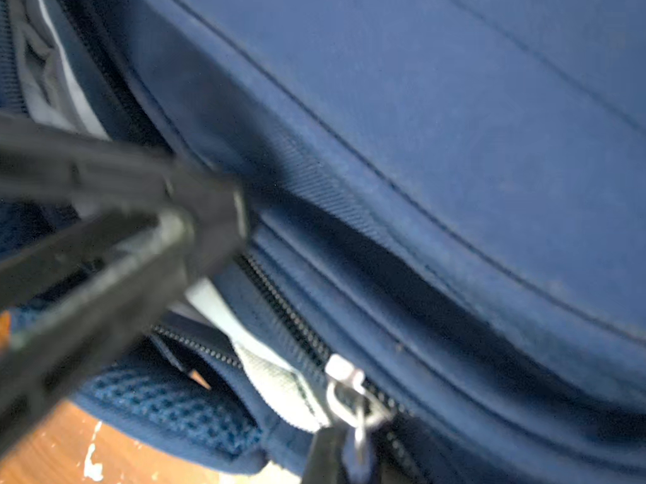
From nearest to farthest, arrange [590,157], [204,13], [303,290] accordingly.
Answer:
[590,157] < [204,13] < [303,290]

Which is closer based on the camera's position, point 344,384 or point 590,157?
point 590,157

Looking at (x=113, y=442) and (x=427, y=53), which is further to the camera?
(x=113, y=442)

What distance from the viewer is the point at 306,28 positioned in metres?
0.077

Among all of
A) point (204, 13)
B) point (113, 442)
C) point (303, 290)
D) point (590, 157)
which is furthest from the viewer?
point (113, 442)

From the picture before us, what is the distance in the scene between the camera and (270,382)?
12.7 centimetres

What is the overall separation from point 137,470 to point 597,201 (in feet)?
0.676

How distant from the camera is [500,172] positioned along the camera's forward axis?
0.218 feet

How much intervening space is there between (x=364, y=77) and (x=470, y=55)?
18mm

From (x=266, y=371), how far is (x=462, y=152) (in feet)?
0.280

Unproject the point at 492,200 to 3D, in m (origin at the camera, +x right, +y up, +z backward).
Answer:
(0.027, 0.006, -0.067)

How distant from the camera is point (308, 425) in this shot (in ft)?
0.412

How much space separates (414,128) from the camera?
0.232ft

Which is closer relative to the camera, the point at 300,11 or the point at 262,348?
the point at 300,11

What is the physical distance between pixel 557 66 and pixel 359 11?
0.115ft

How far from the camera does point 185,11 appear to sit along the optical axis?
8.6cm

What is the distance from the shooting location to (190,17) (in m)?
0.085

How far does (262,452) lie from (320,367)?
0.053 meters

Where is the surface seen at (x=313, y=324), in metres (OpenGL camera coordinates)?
(-0.002, -0.018, -0.105)

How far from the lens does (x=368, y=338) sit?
3.76 inches

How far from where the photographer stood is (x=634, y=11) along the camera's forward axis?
6.6 centimetres

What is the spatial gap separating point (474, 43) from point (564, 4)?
1.6 cm

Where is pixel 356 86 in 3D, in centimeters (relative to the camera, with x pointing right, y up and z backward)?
(0.6, 2.6, -7.3)
